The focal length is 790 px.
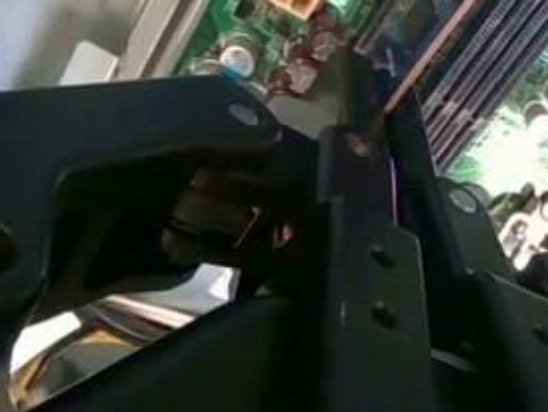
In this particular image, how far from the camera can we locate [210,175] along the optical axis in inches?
4.12

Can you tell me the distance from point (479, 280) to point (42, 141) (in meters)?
0.055

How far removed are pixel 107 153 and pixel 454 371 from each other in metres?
0.046

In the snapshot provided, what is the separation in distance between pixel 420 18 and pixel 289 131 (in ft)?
0.181

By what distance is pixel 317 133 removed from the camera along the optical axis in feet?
0.411

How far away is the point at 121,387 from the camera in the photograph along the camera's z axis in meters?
0.072

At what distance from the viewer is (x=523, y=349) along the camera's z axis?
0.285 ft

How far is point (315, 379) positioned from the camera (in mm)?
73

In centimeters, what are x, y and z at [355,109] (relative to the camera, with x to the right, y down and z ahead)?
(1.4, -1.6, 13.3)

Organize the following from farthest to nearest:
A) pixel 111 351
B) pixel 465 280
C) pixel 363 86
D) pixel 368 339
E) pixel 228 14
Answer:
pixel 111 351, pixel 228 14, pixel 363 86, pixel 465 280, pixel 368 339

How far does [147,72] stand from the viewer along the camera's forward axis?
0.191 meters

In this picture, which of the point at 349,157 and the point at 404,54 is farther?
the point at 404,54

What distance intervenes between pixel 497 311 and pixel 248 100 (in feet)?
0.155

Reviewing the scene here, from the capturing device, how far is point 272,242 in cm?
11.3

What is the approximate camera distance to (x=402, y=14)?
6.36 inches

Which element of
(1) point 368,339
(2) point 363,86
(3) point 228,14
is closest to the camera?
(1) point 368,339

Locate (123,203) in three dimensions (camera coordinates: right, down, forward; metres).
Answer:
(-0.018, -0.001, 0.097)

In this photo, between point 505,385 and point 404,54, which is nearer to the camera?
point 505,385

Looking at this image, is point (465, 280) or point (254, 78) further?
point (254, 78)

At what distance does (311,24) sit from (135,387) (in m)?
0.108

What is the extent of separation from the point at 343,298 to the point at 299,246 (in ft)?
0.066

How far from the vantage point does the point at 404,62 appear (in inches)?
6.04

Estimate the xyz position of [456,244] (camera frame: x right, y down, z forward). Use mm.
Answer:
(26, 5, 110)
